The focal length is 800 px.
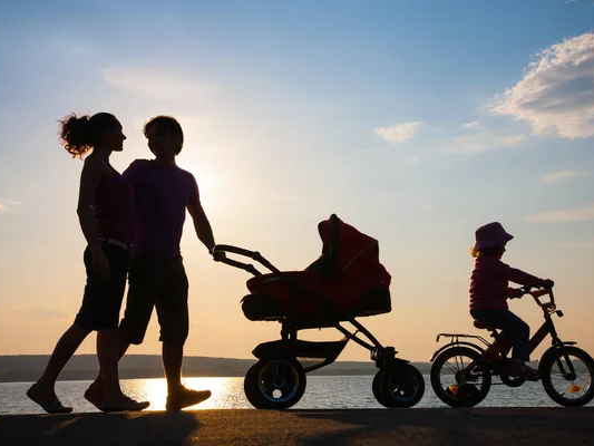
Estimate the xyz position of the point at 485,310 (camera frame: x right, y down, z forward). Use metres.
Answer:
(2.05, 0.95, 8.68)

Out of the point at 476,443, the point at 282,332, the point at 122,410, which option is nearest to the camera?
the point at 476,443

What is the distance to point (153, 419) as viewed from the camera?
5393mm

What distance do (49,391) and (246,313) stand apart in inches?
82.5

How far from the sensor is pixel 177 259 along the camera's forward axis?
7.27m

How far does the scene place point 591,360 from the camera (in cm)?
884

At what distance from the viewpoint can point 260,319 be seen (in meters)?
7.93

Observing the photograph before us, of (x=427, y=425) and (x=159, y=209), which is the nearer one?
(x=427, y=425)

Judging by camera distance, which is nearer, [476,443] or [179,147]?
[476,443]

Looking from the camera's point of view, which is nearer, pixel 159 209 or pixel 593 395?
pixel 159 209

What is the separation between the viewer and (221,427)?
5.05m

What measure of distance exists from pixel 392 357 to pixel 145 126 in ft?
10.9

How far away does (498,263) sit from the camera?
8.73 m

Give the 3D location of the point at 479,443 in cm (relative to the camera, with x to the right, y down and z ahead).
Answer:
(98, 118, 428)

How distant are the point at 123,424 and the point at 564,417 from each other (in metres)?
3.10

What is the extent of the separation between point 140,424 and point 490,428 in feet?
7.20

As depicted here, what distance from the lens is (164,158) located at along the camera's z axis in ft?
24.4

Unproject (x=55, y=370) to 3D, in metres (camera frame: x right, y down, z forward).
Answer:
(-1.94, 1.18, 6.44)

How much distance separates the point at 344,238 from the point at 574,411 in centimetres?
269

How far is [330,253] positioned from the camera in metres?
7.91

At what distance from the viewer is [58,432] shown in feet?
16.2

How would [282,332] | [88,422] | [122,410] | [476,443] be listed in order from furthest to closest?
[282,332] > [122,410] > [88,422] > [476,443]

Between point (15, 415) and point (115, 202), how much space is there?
1.88 meters
